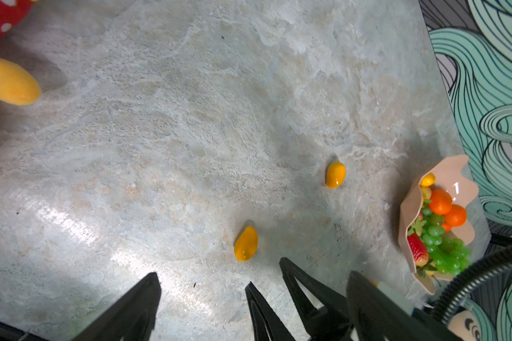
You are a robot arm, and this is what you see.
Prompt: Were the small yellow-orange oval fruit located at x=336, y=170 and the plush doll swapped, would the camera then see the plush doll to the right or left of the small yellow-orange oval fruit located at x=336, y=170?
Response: right

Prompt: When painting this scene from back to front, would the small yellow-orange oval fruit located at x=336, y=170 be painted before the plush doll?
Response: yes

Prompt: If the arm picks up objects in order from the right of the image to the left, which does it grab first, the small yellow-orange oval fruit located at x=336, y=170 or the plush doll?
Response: the small yellow-orange oval fruit

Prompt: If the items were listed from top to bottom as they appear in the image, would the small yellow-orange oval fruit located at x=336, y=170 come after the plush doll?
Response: yes

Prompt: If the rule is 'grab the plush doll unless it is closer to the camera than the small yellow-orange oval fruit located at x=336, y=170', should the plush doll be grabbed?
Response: no

